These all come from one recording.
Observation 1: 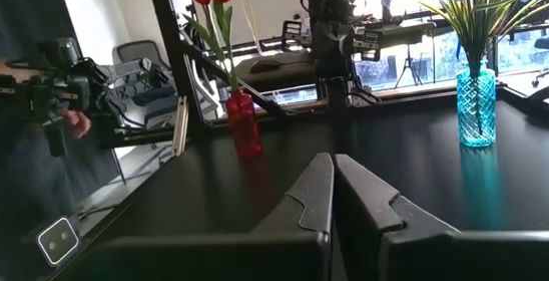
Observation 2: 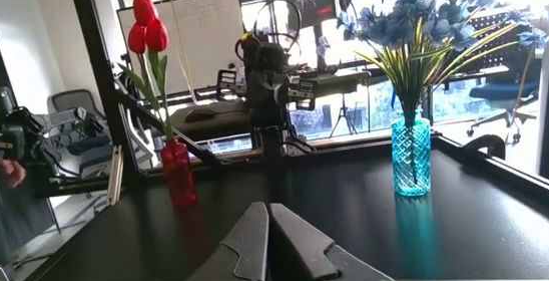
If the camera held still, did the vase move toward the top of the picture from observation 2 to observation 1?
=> Yes
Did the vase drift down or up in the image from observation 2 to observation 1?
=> Up
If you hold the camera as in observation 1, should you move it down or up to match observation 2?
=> Up
